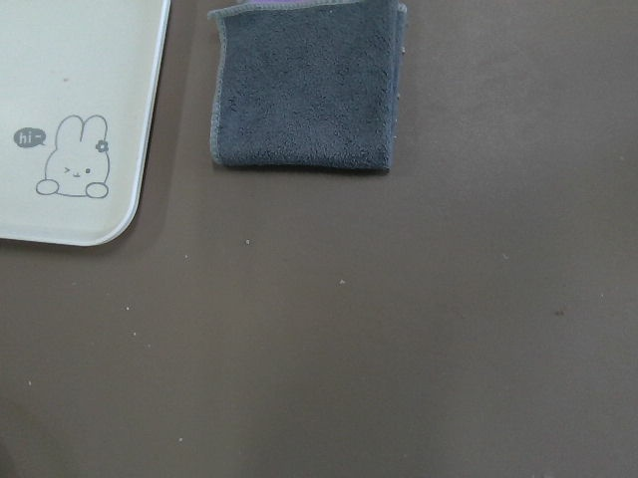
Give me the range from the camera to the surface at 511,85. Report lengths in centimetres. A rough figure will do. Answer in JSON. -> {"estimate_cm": 30}
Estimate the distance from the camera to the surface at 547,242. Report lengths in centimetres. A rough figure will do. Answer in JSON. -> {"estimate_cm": 28}
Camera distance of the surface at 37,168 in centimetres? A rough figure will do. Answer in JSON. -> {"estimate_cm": 35}
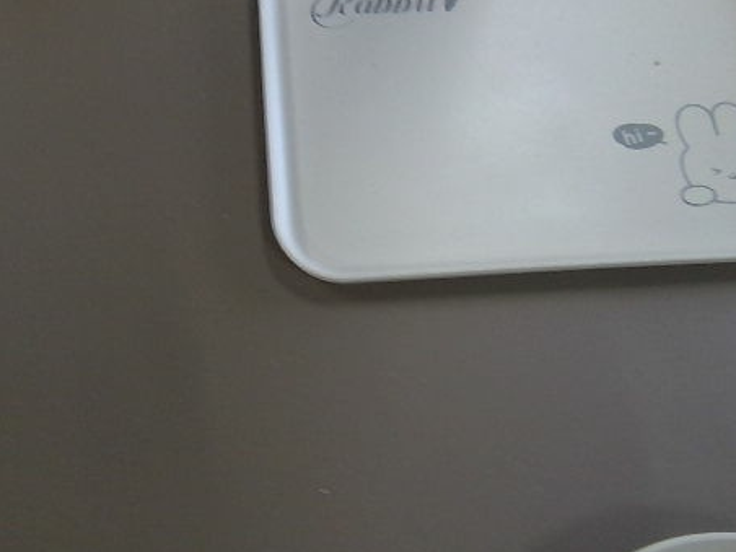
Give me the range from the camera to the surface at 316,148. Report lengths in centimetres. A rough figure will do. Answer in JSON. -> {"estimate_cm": 40}
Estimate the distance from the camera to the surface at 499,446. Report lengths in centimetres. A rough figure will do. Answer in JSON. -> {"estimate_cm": 35}
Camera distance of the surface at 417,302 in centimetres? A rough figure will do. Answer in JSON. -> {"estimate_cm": 38}
